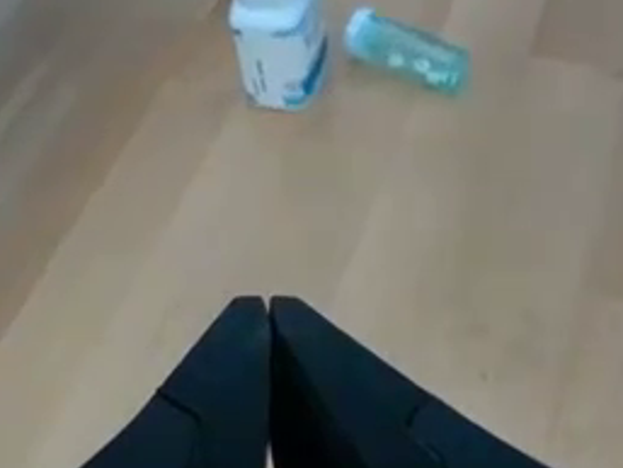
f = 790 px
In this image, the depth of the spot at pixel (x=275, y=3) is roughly 36.7 centimeters.
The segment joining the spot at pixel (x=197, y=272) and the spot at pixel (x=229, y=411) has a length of 29.9 centimeters.
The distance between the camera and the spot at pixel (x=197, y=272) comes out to 36.9 centimeters.
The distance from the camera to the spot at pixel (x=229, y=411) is 7.4 centimeters.
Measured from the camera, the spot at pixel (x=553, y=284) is 34.5 centimeters away.
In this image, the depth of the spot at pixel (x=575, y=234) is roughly 35.8 centimeters.
